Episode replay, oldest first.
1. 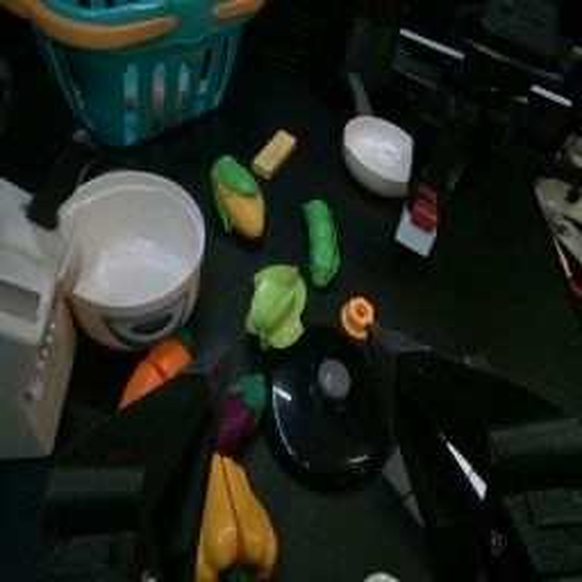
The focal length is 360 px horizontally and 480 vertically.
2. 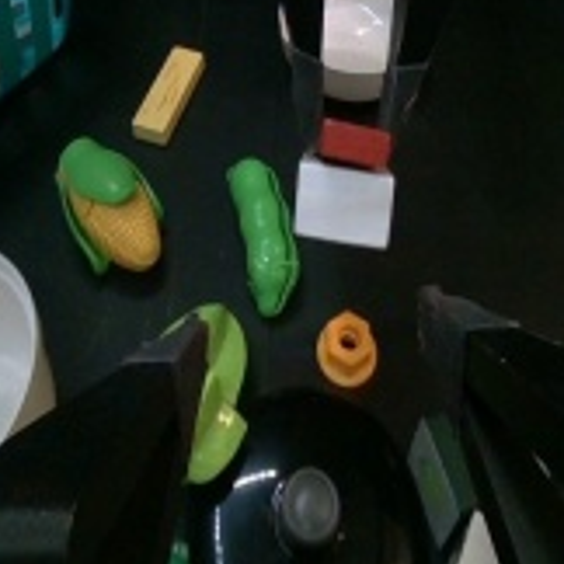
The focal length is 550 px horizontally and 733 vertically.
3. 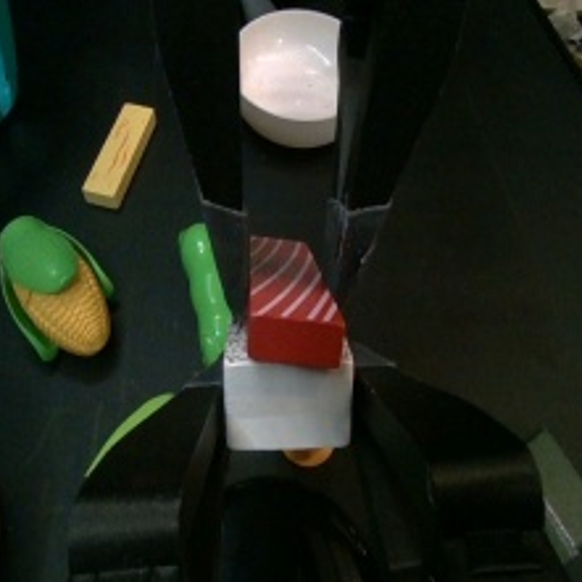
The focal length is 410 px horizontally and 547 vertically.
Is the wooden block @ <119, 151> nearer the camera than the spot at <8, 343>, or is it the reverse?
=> spot at <8, 343>
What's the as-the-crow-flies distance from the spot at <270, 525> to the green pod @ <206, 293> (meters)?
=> 0.098
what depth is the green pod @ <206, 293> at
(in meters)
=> 0.232
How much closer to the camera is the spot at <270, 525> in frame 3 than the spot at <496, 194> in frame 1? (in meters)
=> 0.349
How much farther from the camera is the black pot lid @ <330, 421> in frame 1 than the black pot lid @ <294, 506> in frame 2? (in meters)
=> 0.037
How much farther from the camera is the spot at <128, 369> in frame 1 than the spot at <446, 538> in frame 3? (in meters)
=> 0.212
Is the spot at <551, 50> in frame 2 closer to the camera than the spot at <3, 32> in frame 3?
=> No
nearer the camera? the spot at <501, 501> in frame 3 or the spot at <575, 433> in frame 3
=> spot at <501, 501> in frame 3
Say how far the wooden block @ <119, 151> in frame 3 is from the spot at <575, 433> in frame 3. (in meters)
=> 0.325
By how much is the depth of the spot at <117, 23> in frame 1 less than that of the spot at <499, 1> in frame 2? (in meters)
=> 0.194
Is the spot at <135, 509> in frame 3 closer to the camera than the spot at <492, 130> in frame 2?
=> Yes
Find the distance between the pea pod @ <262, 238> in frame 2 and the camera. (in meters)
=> 0.319
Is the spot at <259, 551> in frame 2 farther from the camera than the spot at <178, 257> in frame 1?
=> No
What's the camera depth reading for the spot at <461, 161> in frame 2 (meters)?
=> 0.393
